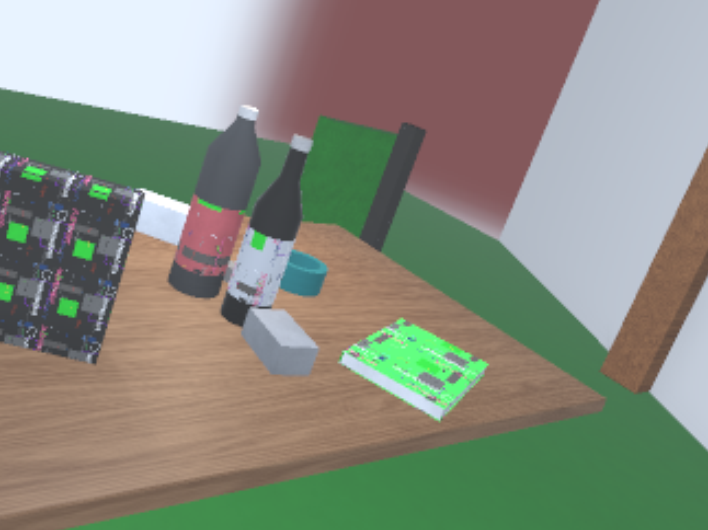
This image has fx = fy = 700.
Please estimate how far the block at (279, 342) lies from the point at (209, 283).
0.210 m

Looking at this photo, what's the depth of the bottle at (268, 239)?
1.030 m

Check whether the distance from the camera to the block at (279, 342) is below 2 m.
Yes

